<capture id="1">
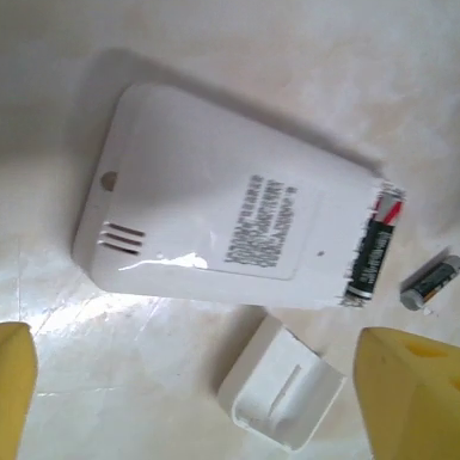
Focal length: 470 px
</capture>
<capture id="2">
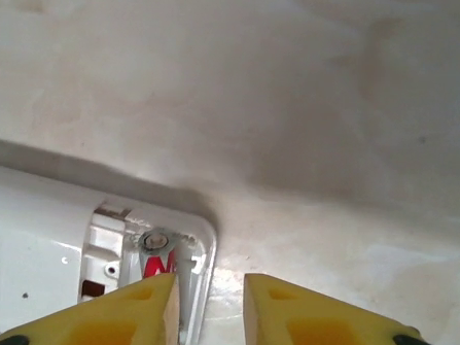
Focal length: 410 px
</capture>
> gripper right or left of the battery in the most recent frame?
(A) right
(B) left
(A)
